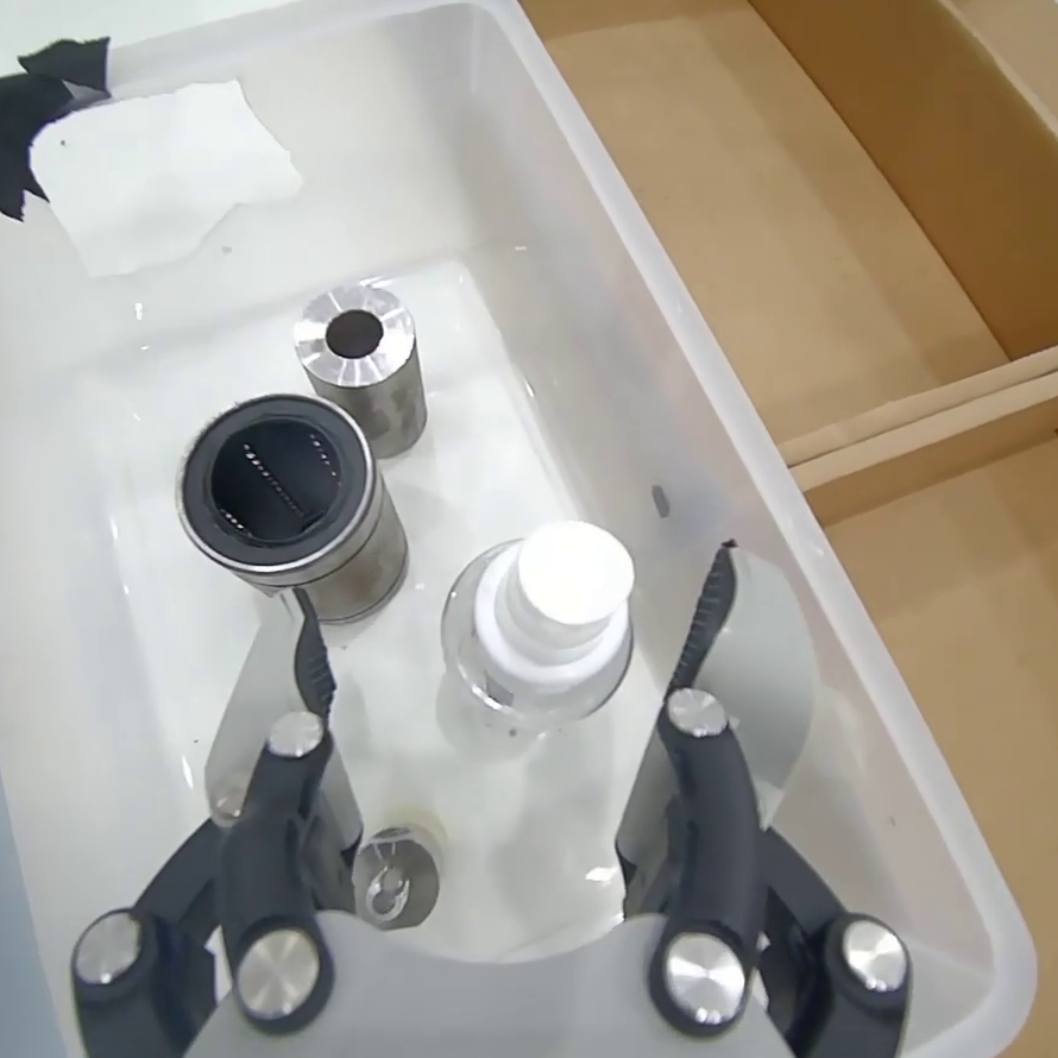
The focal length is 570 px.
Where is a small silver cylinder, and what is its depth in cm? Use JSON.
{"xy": [353, 339], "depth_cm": 18.1}
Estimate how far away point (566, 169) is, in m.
0.148
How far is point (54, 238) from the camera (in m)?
0.174
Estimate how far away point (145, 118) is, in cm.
15.5
